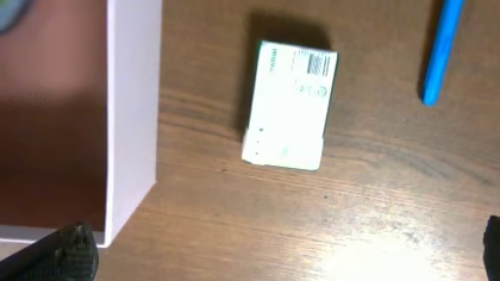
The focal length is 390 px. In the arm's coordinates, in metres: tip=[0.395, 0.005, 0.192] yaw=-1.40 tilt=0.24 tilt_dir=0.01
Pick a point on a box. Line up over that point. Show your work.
Box: pixel (295, 74)
Going straight down, the gripper lands at: (271, 104)
Gap right in the image ≈ 0.017 m
Gap up in the image ≈ 0.021 m
Image right, in the arm's axes = (cos(yaw), sin(yaw)) = (cos(-1.40), sin(-1.40)) = (0.170, -0.985)
Image up, in the arm's axes = (-sin(yaw), cos(yaw)) = (0.985, 0.170)
Move = gap right × image right + gap up × image up = 0.017 × (0.170, -0.985) + 0.021 × (0.985, 0.170) = (0.024, -0.013) m
Target = tip + move = (0.395, 0.005) + (0.024, -0.013) = (0.419, -0.008) m
Length of the move = √(0.024² + (-0.013)²) = 0.027 m
Lined up before moving (within 0.02 m)? 0.027 ≥ 0.02, so no
